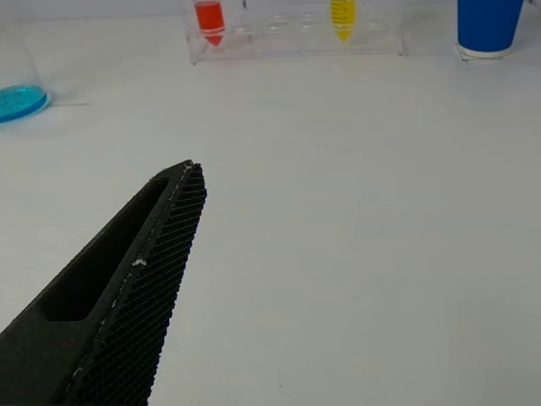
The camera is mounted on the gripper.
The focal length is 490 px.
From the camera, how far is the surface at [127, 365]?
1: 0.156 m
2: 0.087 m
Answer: 2
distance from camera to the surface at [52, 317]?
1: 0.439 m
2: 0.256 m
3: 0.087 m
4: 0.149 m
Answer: 3
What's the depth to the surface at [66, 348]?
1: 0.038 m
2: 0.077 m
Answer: 2
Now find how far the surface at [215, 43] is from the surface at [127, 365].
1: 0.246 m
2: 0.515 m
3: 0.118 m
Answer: 2
